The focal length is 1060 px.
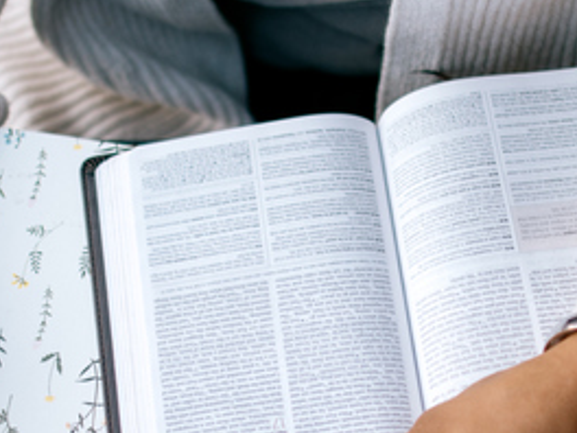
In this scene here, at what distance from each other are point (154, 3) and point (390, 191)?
0.35 m

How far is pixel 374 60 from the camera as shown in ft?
3.74

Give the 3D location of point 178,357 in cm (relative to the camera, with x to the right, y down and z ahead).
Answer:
(-8, 10, 75)

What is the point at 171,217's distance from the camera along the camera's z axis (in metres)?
0.80

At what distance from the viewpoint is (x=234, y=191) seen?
80 centimetres

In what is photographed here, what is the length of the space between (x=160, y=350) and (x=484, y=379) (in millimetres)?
227

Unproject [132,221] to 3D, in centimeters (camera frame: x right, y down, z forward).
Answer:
(-12, 0, 80)

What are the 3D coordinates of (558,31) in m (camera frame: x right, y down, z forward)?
(0.23, -0.16, 0.92)

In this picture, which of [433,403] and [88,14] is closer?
[433,403]

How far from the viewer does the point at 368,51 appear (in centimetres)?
112

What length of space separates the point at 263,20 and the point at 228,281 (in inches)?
17.8

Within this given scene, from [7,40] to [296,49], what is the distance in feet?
1.01

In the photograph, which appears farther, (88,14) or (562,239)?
(88,14)

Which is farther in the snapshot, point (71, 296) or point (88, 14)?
point (88, 14)

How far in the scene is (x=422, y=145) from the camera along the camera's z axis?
0.80 meters

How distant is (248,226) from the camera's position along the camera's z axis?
0.78 meters

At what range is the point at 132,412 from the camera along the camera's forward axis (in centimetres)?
74

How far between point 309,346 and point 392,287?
8 cm

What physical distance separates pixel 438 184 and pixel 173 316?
0.21 m

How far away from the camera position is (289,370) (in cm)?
73

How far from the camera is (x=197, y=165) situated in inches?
32.0
